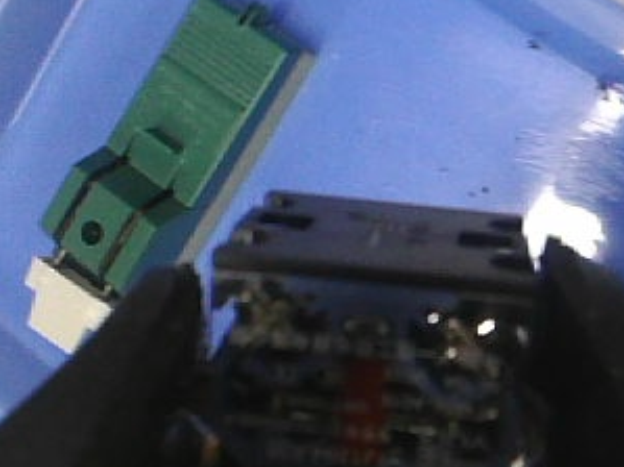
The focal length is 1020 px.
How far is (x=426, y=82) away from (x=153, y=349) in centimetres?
27.5

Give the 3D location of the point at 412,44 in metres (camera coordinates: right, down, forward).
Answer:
(0.036, -0.068, 0.363)

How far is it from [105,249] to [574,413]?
11.16 inches

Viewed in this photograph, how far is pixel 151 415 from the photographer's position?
0.323 feet

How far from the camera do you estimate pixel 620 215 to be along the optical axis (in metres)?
0.344

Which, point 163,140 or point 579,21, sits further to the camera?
point 163,140

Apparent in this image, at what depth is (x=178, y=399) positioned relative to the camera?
10.9 centimetres

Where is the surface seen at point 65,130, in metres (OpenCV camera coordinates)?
(-0.100, -0.042, 0.421)

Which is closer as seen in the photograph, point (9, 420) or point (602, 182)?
point (9, 420)

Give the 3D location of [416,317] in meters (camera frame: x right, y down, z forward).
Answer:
(0.011, 0.009, 0.109)

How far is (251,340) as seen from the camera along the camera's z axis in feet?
0.362

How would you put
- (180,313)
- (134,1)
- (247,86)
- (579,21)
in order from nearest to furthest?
1. (180,313)
2. (579,21)
3. (247,86)
4. (134,1)

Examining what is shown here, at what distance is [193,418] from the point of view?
0.112 metres

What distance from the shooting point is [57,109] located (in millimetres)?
422

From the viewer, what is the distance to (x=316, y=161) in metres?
0.383

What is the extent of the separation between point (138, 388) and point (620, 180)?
10.91 inches

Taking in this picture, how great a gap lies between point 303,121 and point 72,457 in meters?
0.307

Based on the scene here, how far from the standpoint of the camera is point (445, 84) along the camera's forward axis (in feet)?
1.182

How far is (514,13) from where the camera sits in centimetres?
33.9

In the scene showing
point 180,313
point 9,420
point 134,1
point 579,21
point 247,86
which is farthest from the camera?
point 134,1

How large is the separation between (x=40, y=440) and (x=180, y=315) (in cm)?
3.0

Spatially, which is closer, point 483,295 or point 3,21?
point 483,295
